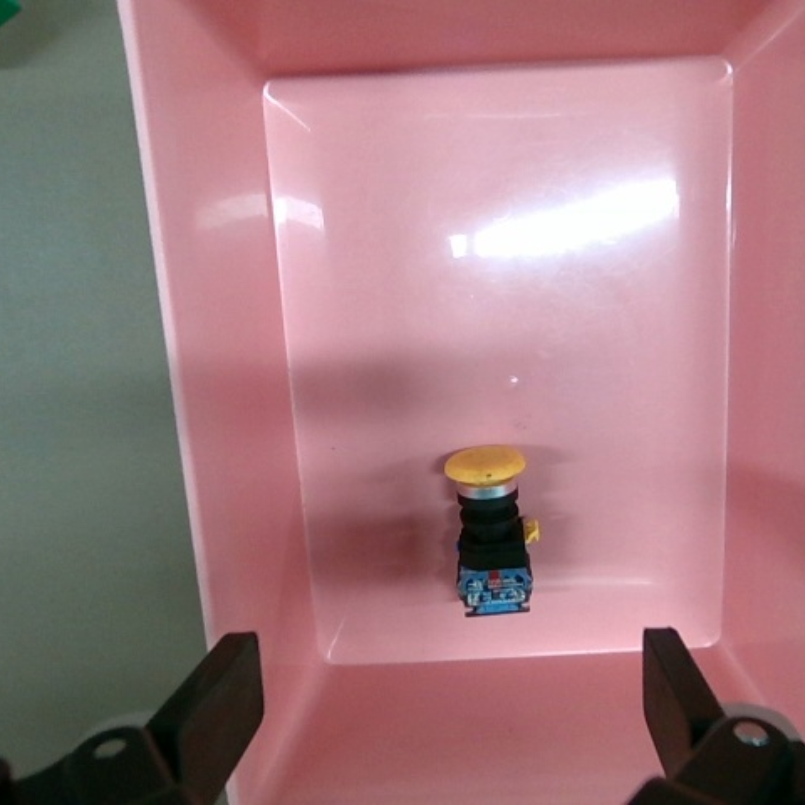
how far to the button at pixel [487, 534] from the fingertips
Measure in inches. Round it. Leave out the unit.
6
